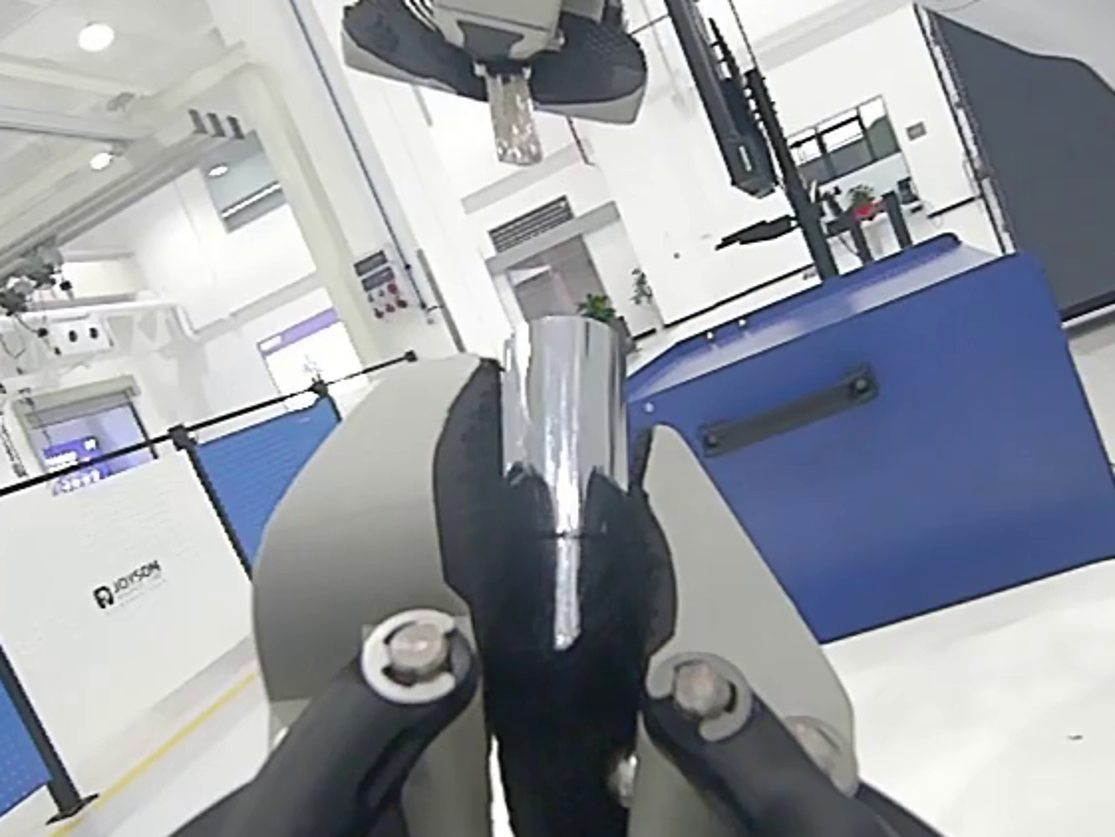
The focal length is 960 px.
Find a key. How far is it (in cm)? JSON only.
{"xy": [517, 122], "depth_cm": 17.1}
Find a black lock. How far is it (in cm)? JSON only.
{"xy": [575, 754], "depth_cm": 11.0}
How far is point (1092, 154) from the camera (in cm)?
361.7
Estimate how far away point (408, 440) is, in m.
0.12
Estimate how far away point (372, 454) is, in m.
0.12
